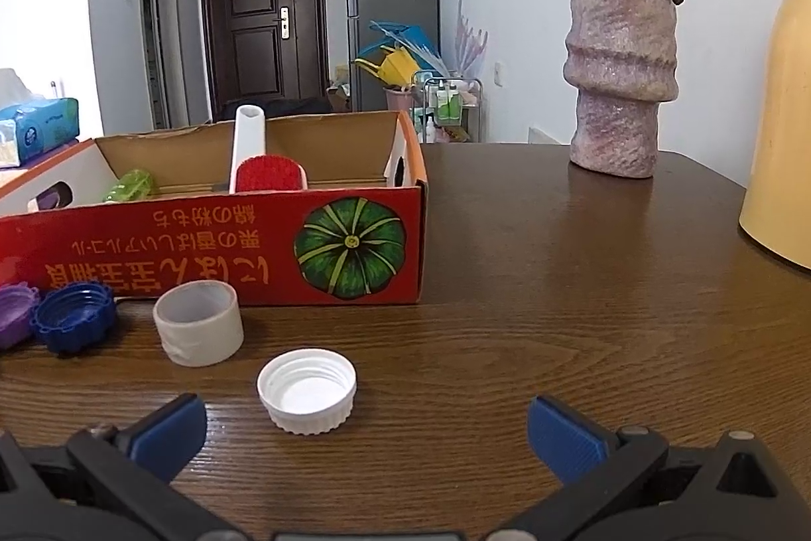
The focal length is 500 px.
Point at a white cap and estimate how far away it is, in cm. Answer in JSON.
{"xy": [308, 389], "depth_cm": 20.1}
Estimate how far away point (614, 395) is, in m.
0.206
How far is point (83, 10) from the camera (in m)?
2.081
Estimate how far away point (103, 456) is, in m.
0.074
